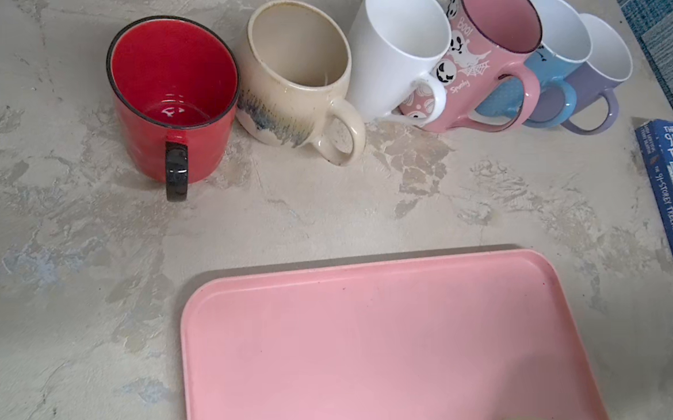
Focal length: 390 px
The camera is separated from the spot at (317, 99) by 0.305 metres.
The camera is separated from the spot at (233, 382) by 0.274 metres.
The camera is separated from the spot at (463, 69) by 0.378 metres.
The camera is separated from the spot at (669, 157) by 0.569 metres.
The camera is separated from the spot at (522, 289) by 0.415 metres.
